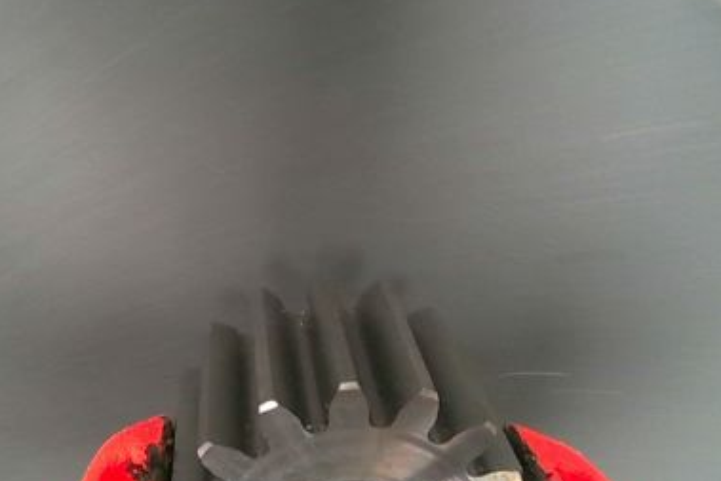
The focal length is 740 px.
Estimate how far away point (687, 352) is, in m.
0.129
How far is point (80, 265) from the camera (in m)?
0.111
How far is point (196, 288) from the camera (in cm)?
11.5
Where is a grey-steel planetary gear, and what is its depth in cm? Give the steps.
Pixel: (358, 459)
Endpoints: (176, 472), (514, 459)
Size in the image = sqrt((514 - 176)^2 + (472 - 459)^2) = 338 px
True size: about 3.8 cm
Depth = focal length * true size / size in the image = 740 * 3.8 / 338 = 8.3 cm
